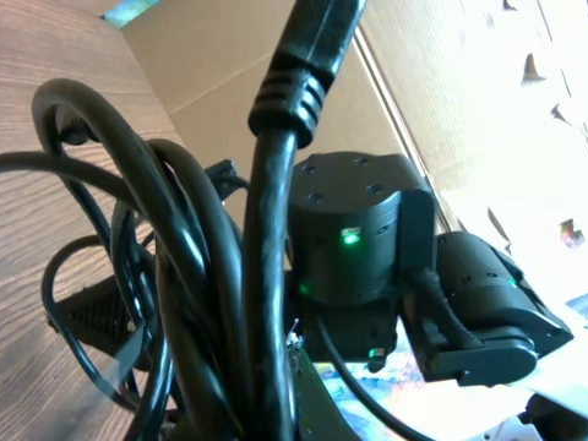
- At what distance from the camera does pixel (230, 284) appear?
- 7.2 cm.
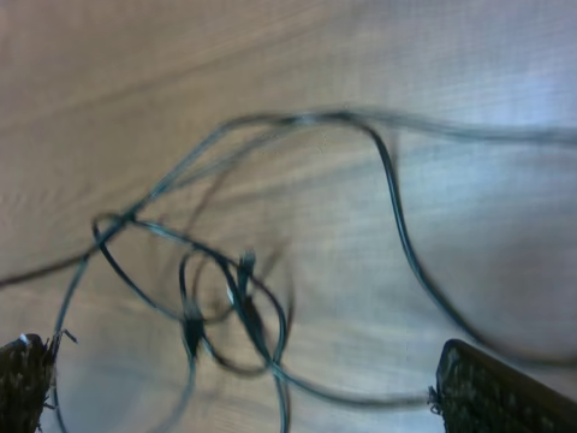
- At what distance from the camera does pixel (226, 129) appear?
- 31.9 cm.
